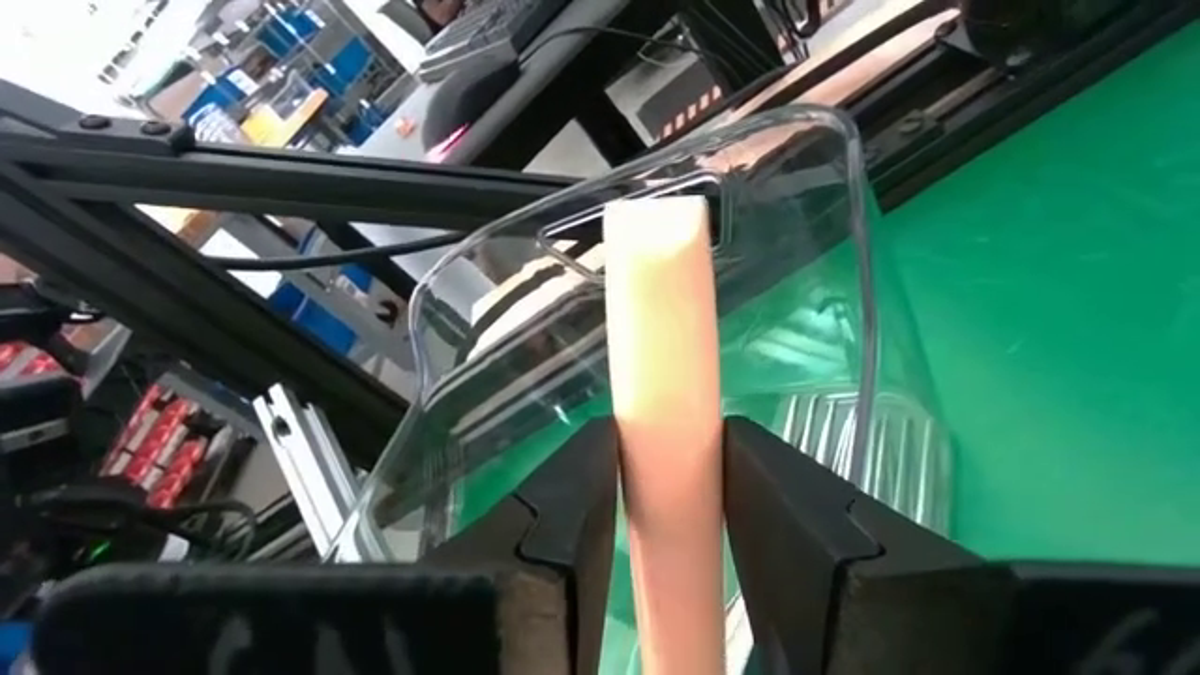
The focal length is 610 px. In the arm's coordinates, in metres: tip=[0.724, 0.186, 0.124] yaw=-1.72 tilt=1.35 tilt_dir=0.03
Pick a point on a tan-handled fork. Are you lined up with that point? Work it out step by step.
Tan-handled fork: at (660, 338)
Where the gripper would land, going straight down: (894, 659)
Error right in the image: about 0.014 m (measured in the arm's xy plane; from this camera angle, the point appears left of the landing spot)
Error up in the image: about -0.002 m
Image right, in the arm's axes = (cos(yaw), sin(yaw)) = (cos(-1.72), sin(-1.72)) = (-0.149, -0.989)
Image up, in the arm's axes = (-sin(yaw), cos(yaw)) = (0.989, -0.149)
Move = error right * image right + error up * image up = 0.014 * (-0.149, -0.989) + (-0.002) * (0.989, -0.149) = (-0.004, -0.014) m
Goal = tip + move = (0.724, 0.186) + (-0.004, -0.014) = (0.720, 0.172) m
Distance to move = sqrt((-0.004)^2 + (-0.014)^2) = 0.015 m
Lined up (within 0.02 m)? 0.015 < 0.02, so yes
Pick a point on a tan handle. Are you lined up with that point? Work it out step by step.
Tan handle: at (660, 469)
Where the gripper would land, going straight down: (894, 659)
Error right in the image: about 0.003 m
Error up in the image: about -0.012 m (measured in the arm's xy plane; from this camera angle, the point appears above the landing spot)
Image right, in the arm's axes = (cos(yaw), sin(yaw)) = (cos(-1.72), sin(-1.72)) = (-0.149, -0.989)
Image up, in the arm's axes = (-sin(yaw), cos(yaw)) = (0.989, -0.149)
Move = error right * image right + error up * image up = 0.003 * (-0.149, -0.989) + (-0.012) * (0.989, -0.149) = (-0.012, -0.001) m
Goal = tip + move = (0.724, 0.186) + (-0.012, -0.001) = (0.712, 0.185) m
Distance to move = sqrt((-0.012)^2 + (-0.001)^2) = 0.012 m
Lined up (within 0.02 m)? 0.012 < 0.02, so yes
